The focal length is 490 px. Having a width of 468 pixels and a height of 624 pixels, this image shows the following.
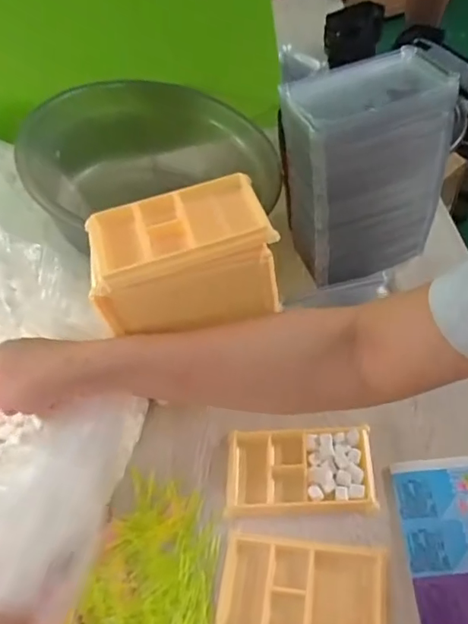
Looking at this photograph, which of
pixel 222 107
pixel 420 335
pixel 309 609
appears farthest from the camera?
pixel 222 107

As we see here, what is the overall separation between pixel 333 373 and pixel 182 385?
0.113 metres

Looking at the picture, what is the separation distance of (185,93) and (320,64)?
0.283m

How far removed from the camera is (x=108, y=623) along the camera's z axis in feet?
1.393

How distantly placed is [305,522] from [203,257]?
256 mm

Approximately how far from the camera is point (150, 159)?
730 millimetres

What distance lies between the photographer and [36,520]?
0.356 meters

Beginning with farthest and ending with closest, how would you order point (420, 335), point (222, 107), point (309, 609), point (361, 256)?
point (222, 107) > point (361, 256) > point (309, 609) > point (420, 335)

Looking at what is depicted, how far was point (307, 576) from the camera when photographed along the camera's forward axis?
416 mm

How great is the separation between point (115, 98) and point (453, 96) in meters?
0.414

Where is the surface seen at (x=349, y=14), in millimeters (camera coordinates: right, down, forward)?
(205, -529, 814)

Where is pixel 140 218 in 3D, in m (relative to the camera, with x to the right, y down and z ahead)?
(-0.074, -0.076, 0.395)

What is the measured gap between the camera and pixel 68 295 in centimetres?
48.0

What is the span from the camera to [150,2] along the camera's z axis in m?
0.573

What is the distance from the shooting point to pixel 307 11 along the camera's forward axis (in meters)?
1.063

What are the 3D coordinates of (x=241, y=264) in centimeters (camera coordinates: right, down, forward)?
(0.7, -3.8, 37.6)

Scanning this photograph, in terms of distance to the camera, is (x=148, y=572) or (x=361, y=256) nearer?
(x=148, y=572)

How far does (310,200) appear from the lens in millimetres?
460

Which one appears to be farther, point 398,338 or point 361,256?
point 361,256

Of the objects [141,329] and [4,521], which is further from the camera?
[141,329]

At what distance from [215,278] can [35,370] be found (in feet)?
0.496

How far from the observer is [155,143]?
0.705 m

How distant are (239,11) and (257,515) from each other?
569 millimetres
